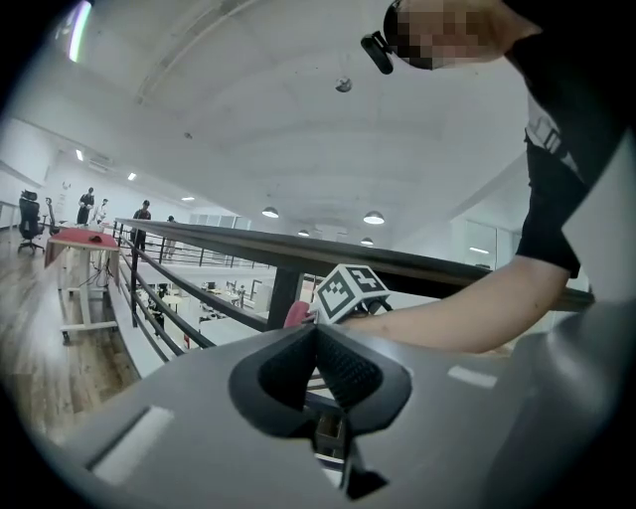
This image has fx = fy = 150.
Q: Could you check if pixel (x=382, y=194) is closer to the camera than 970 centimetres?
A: yes
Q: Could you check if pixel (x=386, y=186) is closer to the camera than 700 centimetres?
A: yes
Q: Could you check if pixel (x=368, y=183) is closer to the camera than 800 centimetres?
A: yes
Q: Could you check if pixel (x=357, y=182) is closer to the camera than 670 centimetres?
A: yes
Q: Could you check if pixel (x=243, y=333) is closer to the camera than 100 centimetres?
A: no
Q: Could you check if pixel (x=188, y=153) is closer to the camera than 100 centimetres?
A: no
